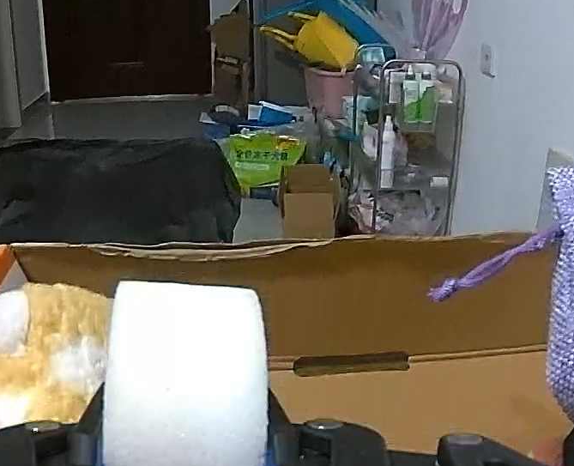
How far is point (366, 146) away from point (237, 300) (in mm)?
1932

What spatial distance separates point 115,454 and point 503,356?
0.859 ft

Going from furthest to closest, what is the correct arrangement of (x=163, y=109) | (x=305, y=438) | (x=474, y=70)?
(x=163, y=109) > (x=474, y=70) > (x=305, y=438)

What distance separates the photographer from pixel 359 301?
11.90 inches

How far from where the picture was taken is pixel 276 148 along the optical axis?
2463 millimetres

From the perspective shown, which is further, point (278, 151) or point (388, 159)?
point (278, 151)

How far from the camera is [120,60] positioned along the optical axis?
4401 millimetres

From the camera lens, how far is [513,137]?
151.3 cm

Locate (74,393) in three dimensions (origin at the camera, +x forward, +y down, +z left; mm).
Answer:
(168, 45, 58)

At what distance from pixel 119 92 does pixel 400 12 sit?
2708mm

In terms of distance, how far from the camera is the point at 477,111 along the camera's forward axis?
1736 millimetres

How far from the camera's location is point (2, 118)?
360.2 cm

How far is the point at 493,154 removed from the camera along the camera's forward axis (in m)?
1.639

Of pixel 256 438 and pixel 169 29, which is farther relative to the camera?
pixel 169 29

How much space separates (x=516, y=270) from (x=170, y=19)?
4391 millimetres

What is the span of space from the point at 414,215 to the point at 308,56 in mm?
842

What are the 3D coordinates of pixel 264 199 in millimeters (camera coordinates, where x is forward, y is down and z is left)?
(2365, -123, 81)

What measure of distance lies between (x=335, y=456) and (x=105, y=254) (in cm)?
20.3

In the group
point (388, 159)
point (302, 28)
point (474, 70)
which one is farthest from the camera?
point (302, 28)

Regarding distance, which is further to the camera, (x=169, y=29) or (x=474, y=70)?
(x=169, y=29)

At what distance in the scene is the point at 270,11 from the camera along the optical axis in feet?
8.734

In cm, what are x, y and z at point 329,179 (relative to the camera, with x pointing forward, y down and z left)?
(214.8, -17.7, -14.2)

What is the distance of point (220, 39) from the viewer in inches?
163.51
